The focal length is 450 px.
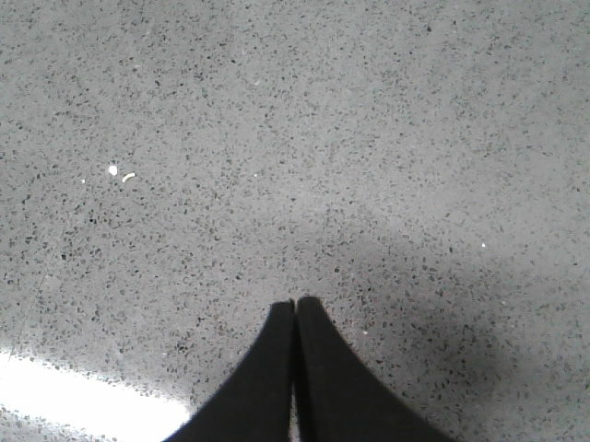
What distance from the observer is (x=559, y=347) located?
0.824 feet

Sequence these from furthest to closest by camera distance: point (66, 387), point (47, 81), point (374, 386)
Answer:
1. point (47, 81)
2. point (66, 387)
3. point (374, 386)

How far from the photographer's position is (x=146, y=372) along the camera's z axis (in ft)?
0.782

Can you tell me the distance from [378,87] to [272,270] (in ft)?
0.458

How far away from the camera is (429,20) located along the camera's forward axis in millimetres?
315

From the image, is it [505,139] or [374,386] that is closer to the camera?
[374,386]

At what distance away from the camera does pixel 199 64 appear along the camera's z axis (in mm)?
296

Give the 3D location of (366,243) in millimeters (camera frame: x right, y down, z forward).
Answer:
(40, 19, 265)

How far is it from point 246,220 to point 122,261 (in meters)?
0.073

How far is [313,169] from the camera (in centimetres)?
27.7

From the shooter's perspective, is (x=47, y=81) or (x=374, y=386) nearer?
(x=374, y=386)

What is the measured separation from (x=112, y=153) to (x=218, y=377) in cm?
14.6

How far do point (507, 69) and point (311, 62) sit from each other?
5.20 inches

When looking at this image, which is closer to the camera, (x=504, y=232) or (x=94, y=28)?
(x=504, y=232)

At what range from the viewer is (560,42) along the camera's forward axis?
1.031 feet

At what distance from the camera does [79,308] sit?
246mm

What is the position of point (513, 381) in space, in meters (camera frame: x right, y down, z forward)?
(0.116, 0.092, 0.245)

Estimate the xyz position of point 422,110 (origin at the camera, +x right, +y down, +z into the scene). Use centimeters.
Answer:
(8.0, -6.5, 29.3)

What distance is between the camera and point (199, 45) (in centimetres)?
30.1

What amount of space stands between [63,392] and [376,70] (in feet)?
0.863

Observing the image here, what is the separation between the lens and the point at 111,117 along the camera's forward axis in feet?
0.924

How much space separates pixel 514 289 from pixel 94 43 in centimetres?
30.2

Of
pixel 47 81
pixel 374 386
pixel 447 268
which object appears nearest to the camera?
pixel 374 386
